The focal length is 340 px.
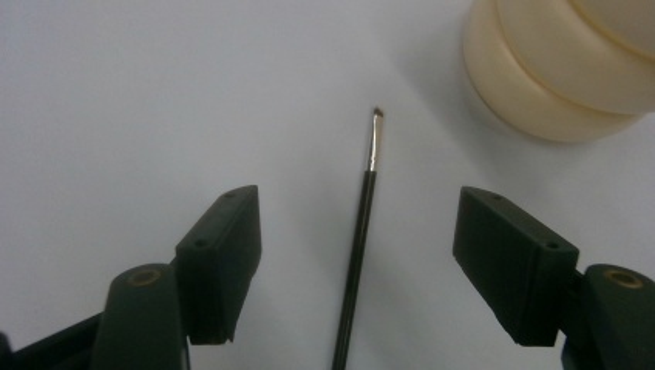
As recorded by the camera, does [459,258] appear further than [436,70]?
No

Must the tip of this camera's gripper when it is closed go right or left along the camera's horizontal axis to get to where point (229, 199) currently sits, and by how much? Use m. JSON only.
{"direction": "left", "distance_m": 0.035}

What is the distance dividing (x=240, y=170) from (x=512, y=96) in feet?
0.46

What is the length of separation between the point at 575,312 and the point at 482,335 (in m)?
0.11

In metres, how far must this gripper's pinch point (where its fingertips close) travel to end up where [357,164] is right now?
0.07

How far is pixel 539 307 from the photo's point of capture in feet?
0.23

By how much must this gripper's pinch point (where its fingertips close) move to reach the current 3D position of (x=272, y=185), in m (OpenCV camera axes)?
(-0.036, -0.006, 0.054)

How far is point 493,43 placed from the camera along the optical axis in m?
0.16

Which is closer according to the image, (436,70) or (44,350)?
(44,350)

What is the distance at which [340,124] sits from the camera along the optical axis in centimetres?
17.9

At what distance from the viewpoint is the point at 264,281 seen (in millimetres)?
156

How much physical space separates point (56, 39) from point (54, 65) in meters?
0.02

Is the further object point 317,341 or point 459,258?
point 317,341

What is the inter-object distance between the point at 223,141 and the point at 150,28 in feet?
0.25

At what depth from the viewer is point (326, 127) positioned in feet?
0.58

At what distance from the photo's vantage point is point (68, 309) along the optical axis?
0.14 meters

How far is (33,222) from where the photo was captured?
152 mm

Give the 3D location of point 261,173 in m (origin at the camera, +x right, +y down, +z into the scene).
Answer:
(-0.032, -0.006, 0.168)

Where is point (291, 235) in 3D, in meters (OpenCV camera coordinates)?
(-0.017, 0.024, 0.162)

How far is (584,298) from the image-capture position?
0.207 ft

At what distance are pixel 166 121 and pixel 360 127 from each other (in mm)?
100

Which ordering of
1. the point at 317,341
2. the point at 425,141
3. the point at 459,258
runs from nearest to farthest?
the point at 459,258
the point at 317,341
the point at 425,141

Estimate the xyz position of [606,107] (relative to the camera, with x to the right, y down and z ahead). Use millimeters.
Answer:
(118, -33, 141)

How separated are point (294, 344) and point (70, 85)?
17.0 cm

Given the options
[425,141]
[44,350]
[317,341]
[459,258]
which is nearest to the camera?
[44,350]

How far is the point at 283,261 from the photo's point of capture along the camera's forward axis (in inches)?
6.26

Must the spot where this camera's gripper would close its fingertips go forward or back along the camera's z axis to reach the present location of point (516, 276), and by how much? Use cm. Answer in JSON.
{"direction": "back", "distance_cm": 3.8}
